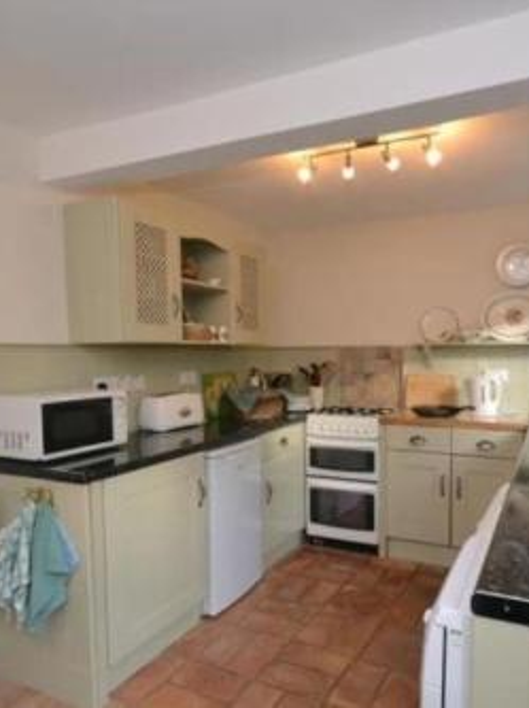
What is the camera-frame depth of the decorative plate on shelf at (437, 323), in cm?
324.9
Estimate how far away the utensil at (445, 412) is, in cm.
297.1
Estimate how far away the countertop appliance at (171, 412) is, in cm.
253.9
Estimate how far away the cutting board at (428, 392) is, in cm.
324.2
